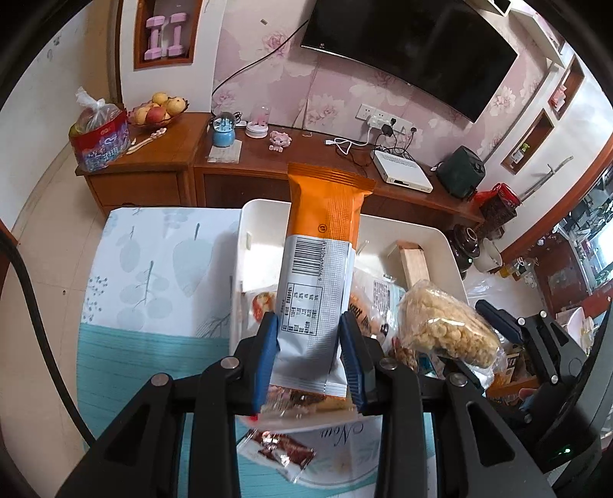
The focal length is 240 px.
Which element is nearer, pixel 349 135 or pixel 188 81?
pixel 188 81

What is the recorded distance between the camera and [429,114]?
3.358ft

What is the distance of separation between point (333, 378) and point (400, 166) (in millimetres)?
1245

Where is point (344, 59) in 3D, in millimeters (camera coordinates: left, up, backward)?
(-182, 913, -773)

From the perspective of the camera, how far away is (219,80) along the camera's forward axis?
2.643 feet

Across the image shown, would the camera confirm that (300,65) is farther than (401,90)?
No

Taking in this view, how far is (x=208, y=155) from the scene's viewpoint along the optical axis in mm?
843

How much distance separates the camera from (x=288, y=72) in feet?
2.712

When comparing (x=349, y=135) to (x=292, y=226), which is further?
(x=349, y=135)

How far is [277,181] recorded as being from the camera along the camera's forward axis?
0.924m

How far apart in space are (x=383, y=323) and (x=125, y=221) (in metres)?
0.409

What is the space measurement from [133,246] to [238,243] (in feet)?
0.638

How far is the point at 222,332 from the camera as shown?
0.268 meters

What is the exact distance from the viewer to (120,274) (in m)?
0.258

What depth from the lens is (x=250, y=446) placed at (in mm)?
200

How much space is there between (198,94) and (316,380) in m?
1.130

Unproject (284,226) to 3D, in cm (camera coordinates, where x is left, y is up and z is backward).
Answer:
(2.7, 4.4, -31.2)

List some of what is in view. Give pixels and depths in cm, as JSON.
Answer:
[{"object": "wooden cabinet", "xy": [268, 169], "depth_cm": 88.3}, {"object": "teal tablecloth", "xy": [146, 360], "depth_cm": 21.9}, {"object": "white bin", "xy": [264, 215], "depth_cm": 28.8}, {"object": "red-brown wrapped snack", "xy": [284, 452], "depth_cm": 20.1}, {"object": "wooden block", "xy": [414, 261], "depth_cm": 34.8}, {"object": "fruit bowl", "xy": [157, 109], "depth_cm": 60.6}]
